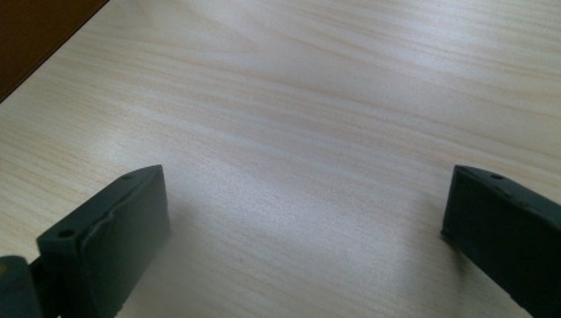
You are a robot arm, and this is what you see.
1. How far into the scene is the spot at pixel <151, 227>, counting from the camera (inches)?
2.9
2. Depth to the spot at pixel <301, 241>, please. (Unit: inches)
3.9
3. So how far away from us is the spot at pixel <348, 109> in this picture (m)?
0.121
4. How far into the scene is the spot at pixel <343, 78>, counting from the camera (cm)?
12.8
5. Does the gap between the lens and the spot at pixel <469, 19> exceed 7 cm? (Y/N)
Y
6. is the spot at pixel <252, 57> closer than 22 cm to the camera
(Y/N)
Y
